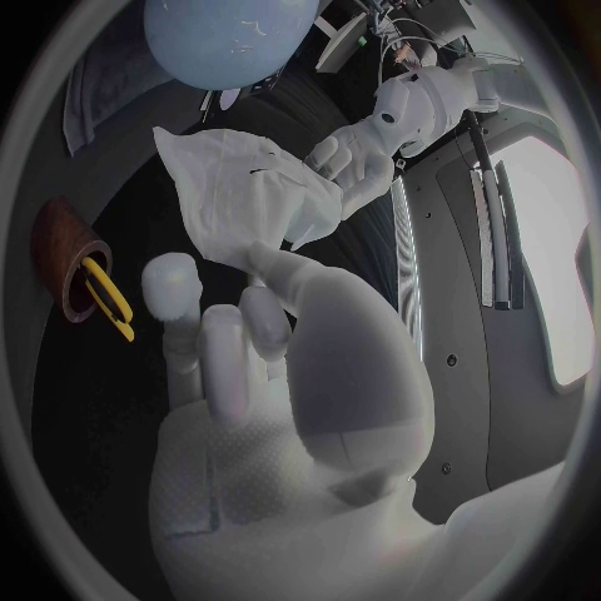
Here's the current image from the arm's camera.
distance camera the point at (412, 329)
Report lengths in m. about 1.39 m
